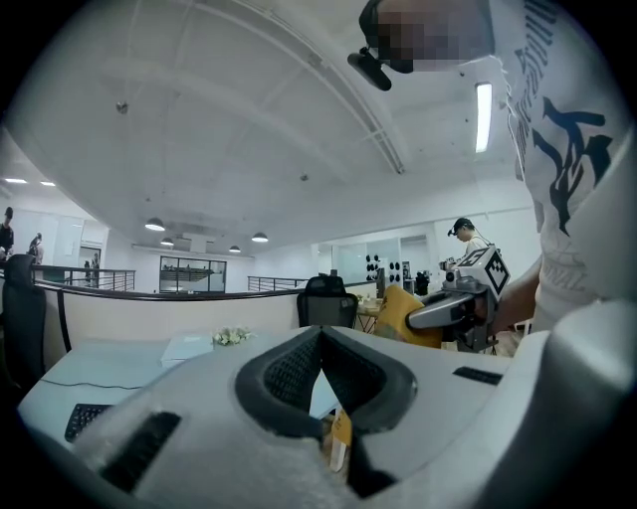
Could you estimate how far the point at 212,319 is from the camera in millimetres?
798

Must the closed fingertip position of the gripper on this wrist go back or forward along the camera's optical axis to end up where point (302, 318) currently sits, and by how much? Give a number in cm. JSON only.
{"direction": "forward", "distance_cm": 112.5}

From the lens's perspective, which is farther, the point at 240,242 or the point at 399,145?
the point at 240,242

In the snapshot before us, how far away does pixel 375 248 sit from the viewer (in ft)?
17.298

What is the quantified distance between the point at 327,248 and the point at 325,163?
346.2 centimetres

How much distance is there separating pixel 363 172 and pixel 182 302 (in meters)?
4.114

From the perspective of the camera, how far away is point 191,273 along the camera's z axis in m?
5.597

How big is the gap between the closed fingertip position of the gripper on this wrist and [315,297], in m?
1.227

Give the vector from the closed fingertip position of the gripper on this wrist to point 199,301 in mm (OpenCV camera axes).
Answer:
(-739, 253, 651)

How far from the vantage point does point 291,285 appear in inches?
209.08

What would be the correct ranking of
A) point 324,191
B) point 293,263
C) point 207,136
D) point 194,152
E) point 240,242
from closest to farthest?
point 207,136 < point 194,152 < point 324,191 < point 293,263 < point 240,242

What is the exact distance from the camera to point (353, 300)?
1.167m

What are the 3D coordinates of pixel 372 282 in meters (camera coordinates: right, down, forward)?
(0.999, 0.554, 2.595)

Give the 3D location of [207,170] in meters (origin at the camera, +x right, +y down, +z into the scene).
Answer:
(-2.657, -1.986, 2.862)

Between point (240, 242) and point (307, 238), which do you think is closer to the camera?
point (307, 238)

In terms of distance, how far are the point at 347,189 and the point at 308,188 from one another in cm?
111.5

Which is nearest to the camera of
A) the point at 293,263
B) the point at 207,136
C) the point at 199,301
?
the point at 199,301

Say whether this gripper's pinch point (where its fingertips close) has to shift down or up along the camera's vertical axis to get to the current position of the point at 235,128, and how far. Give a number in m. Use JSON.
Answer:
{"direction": "up", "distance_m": 2.288}

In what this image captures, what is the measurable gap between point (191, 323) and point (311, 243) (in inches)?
160.50

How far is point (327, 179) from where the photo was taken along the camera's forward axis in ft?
12.129

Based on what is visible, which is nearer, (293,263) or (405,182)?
(405,182)

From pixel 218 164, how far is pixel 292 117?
2021 millimetres

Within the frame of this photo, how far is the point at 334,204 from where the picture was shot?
409.3cm

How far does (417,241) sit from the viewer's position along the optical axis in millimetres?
4697

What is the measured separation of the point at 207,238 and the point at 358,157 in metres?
6.500

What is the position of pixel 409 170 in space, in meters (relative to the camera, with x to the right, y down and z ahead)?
(2.123, -1.902, 2.887)

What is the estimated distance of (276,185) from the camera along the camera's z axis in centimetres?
378.8
